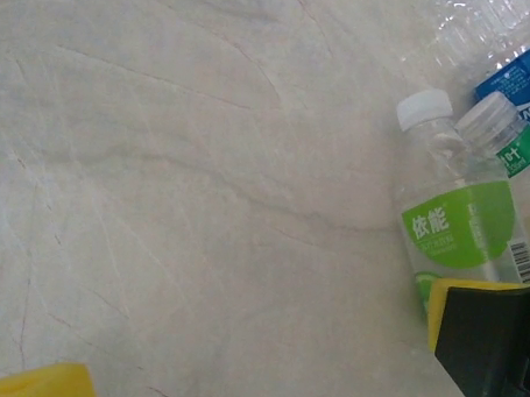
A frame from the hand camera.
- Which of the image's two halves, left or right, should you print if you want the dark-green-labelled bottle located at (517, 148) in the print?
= right
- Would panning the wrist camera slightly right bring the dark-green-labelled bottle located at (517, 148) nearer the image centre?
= yes
